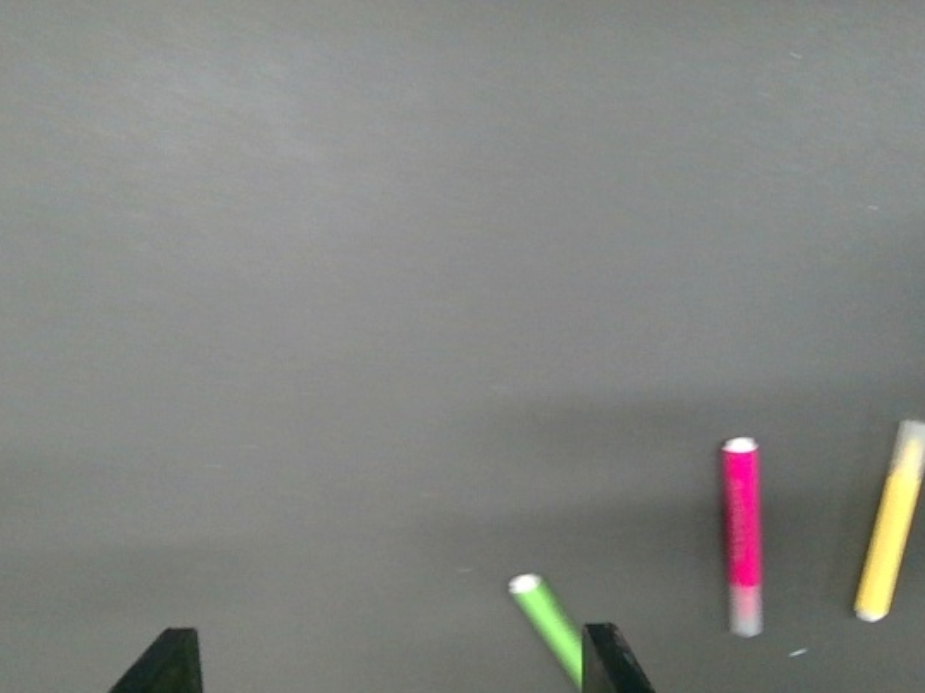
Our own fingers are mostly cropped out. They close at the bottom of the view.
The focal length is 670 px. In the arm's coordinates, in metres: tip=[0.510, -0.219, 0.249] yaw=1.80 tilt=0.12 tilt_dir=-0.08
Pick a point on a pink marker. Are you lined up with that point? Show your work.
Pink marker: pixel (742, 450)
Where the gripper would land: (434, 434)
Error right in the image ≈ 0.187 m
Error up in the image ≈ -0.011 m
Image right, in the arm's axes = (cos(yaw), sin(yaw)) = (cos(1.80), sin(1.80)) = (-0.227, 0.974)
Image up, in the arm's axes = (-sin(yaw), cos(yaw)) = (-0.974, -0.227)
Move = error right × image right + error up × image up = 0.187 × (-0.227, 0.974) + (-0.011) × (-0.974, -0.227) = (-0.032, 0.185) m
Goal = tip + move = (0.510, -0.219) + (-0.032, 0.185) = (0.478, -0.034) m
Length of the move = √((-0.032)² + 0.185²) = 0.188 m
Lined up (within 0.02 m)? 0.188 ≥ 0.02, so no
